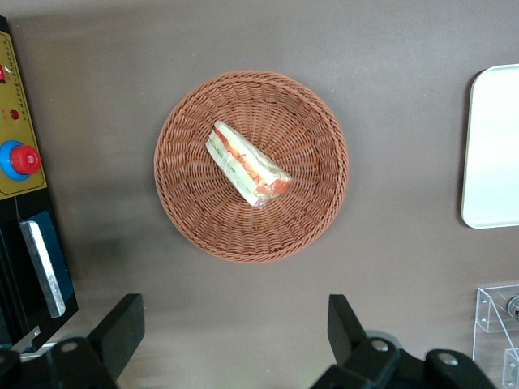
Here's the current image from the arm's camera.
Need to align with the basket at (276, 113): what's my horizontal and vertical correction, in inches? Leave out the unit. Use signs: + is left and up.
-1.5, +5.1
How far should the end effector advance along its axis to be level with the basket, in inches? Leave out the unit.
13.9
